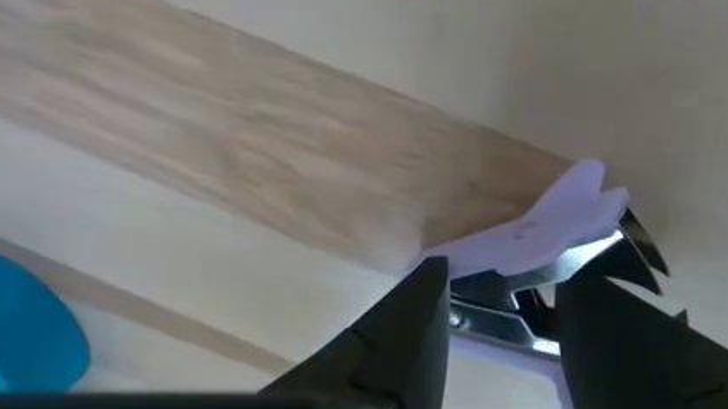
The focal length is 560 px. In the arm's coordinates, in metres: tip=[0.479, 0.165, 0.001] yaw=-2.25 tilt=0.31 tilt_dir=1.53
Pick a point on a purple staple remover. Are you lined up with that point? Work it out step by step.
Purple staple remover: pixel (578, 228)
Spot straight below the gripper: (504, 280)
Gap right in the image: about 0.013 m
Gap up in the image: about 0.011 m
Image right, in the arm's axes = (cos(yaw), sin(yaw)) = (cos(-2.25), sin(-2.25)) = (-0.628, -0.778)
Image up, in the arm's axes = (-sin(yaw), cos(yaw)) = (0.778, -0.628)
Move = gap right * image right + gap up * image up = 0.013 * (-0.628, -0.778) + 0.011 * (0.778, -0.628) = (0.000, -0.017) m
Target = tip + move = (0.479, 0.165) + (0.000, -0.017) = (0.479, 0.148) m
Distance to move = sqrt(0.000^2 + (-0.017)^2) = 0.017 m
Lined up (within 0.02 m)? 0.017 < 0.02, so yes
